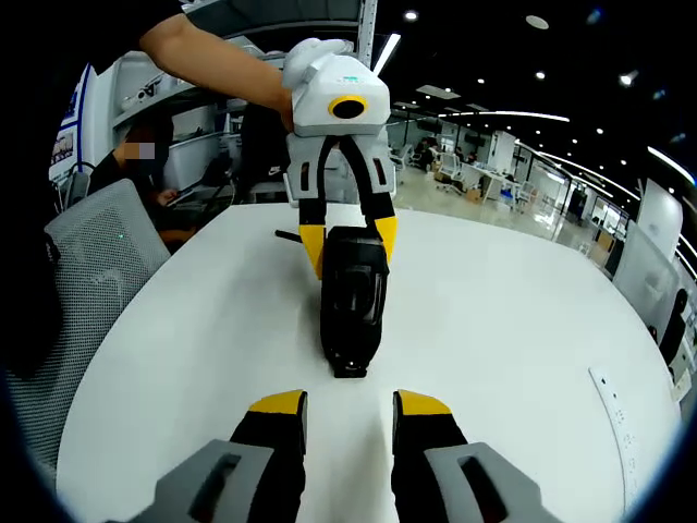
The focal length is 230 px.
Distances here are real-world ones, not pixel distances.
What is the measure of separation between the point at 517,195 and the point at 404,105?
3347 millimetres

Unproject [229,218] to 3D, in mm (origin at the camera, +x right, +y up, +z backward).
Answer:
(-241, 119, -401)

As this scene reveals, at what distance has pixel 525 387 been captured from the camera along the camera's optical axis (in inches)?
5.91

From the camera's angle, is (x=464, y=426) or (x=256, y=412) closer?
(x=256, y=412)

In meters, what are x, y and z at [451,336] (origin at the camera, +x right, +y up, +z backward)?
(0.097, -0.056, -0.202)

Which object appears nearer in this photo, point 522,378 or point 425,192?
point 522,378

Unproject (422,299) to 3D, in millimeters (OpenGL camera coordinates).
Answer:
(78, -23, -246)

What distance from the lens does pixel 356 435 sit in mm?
125

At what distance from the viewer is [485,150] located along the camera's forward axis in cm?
436.3

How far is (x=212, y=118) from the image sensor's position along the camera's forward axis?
169.5 centimetres

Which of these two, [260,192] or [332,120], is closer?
[332,120]

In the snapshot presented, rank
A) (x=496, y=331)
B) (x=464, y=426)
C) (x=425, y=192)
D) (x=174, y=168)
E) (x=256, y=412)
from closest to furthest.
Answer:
(x=256, y=412) → (x=464, y=426) → (x=496, y=331) → (x=174, y=168) → (x=425, y=192)

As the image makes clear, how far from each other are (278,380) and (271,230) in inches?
10.67

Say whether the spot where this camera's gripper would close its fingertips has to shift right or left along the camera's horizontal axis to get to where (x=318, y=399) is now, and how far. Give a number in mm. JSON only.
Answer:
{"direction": "left", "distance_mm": 27}

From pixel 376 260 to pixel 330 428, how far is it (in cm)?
11.6

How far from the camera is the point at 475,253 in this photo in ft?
1.180

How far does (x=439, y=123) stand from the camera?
4451 millimetres

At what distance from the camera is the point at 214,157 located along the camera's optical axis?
1.091 m

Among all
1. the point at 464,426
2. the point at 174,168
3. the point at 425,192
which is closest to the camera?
the point at 464,426

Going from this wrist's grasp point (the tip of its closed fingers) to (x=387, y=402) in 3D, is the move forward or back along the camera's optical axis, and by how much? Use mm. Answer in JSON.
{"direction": "forward", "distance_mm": 21}

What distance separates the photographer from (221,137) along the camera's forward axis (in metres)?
1.092

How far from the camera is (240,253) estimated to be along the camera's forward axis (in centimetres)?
29.4

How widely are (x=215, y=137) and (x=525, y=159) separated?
578.7cm

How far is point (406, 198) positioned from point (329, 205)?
3.142 m

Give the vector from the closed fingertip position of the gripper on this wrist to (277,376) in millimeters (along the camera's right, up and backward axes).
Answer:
(-59, -12, -31)

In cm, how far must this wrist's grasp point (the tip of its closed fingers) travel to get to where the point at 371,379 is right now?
4.1

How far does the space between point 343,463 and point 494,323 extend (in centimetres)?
21.0
